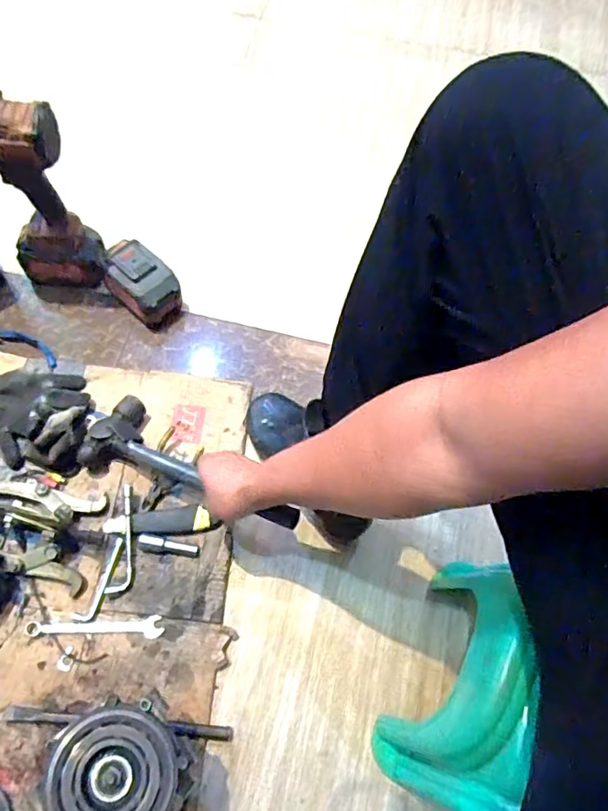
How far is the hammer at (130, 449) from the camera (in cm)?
67.0
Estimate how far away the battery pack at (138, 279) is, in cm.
79.8
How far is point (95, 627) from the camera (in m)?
0.65
